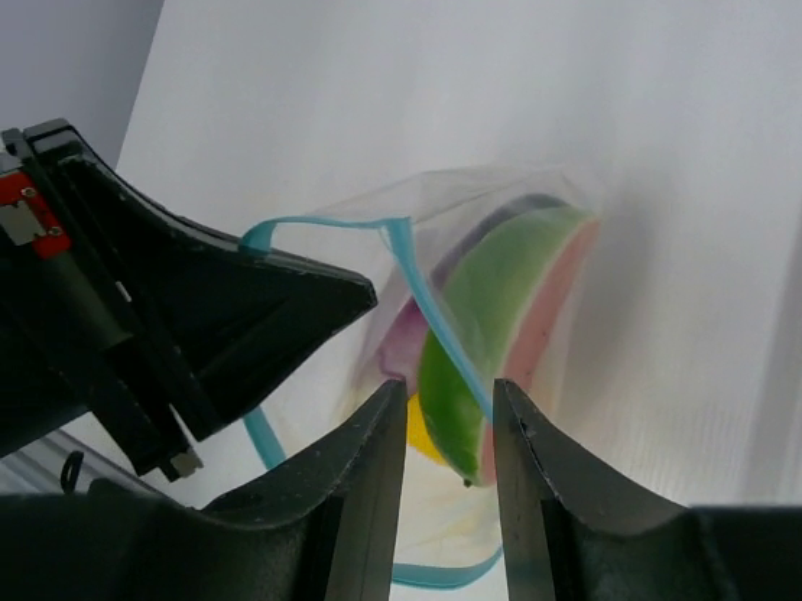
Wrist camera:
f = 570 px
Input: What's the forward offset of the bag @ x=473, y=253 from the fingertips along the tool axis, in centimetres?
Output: 10.2 cm.
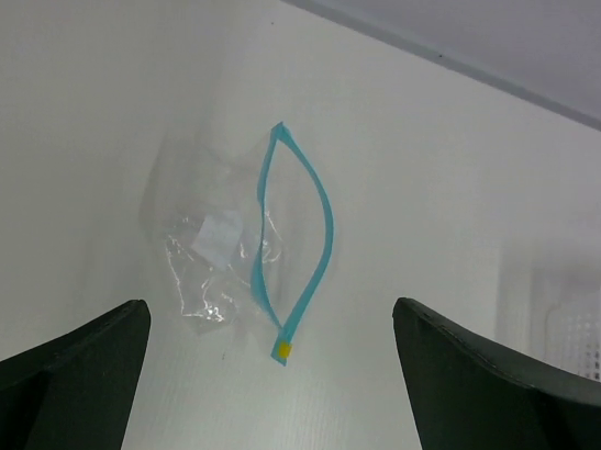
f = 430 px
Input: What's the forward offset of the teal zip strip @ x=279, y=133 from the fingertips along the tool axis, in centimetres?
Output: 33.8 cm.
